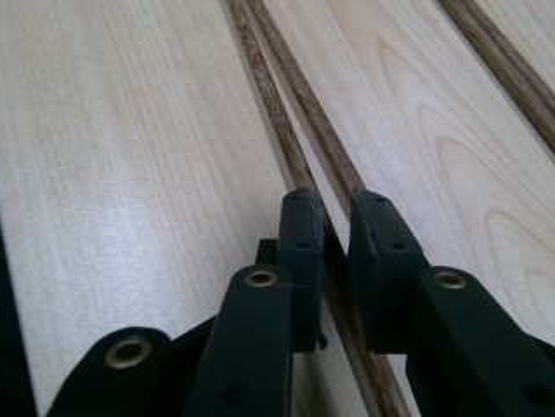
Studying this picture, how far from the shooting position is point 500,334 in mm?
55

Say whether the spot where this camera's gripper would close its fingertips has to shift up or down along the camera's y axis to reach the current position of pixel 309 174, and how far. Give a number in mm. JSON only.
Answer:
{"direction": "up", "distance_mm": 20}

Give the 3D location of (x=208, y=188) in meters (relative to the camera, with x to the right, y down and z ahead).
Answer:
(-0.021, -0.006, 0.121)

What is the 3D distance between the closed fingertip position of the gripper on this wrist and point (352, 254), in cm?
2.1

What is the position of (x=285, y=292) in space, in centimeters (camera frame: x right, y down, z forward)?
(0.2, 1.5, 6.7)

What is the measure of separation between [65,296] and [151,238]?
0.089ft

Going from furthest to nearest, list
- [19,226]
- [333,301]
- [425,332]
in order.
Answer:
[19,226] > [333,301] > [425,332]

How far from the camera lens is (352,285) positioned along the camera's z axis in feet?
0.29

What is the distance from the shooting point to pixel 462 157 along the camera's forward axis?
0.418ft

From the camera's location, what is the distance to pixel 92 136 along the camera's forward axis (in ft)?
0.42

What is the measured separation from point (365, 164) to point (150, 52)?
88 millimetres

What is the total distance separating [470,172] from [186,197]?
0.10m

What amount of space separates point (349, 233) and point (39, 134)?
0.10 m

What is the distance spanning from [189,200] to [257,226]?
23mm

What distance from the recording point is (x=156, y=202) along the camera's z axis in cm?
11.9

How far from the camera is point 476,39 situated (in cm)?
14.9

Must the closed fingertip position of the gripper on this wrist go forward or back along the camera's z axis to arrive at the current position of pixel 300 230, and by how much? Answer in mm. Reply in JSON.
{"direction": "back", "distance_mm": 29}

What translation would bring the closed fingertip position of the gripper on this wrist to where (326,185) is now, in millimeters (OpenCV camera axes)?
(0, -16, 11)

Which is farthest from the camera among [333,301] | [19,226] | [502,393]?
[19,226]

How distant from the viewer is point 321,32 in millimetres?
148

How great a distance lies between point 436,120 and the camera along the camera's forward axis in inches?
5.24

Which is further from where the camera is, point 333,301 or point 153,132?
point 153,132

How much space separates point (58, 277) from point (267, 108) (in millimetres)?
83

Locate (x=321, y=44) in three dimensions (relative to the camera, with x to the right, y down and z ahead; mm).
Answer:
(17, -64, 145)

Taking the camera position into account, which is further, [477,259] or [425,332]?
[477,259]

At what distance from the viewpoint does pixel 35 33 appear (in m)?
0.14

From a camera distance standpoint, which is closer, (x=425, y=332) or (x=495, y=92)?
(x=425, y=332)
